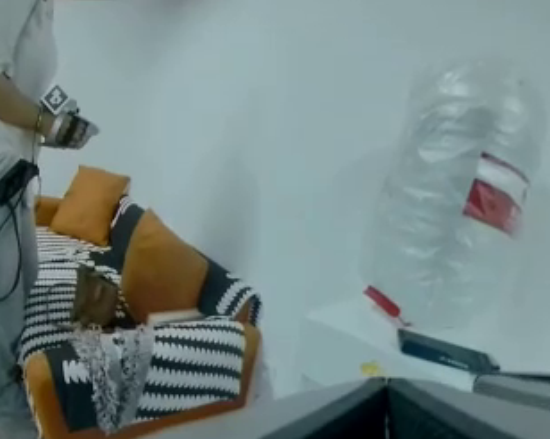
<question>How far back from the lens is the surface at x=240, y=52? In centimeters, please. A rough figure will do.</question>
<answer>about 132 centimeters</answer>
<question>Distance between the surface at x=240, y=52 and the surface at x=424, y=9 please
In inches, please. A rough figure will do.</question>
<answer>about 35 inches</answer>
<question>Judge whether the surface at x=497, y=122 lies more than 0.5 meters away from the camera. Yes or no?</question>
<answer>no</answer>
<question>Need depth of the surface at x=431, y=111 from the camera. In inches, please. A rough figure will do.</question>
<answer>about 14 inches</answer>
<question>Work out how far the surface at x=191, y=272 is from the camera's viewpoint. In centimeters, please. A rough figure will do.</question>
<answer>about 98 centimeters</answer>
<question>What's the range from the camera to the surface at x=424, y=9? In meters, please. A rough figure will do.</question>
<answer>about 0.70 meters</answer>
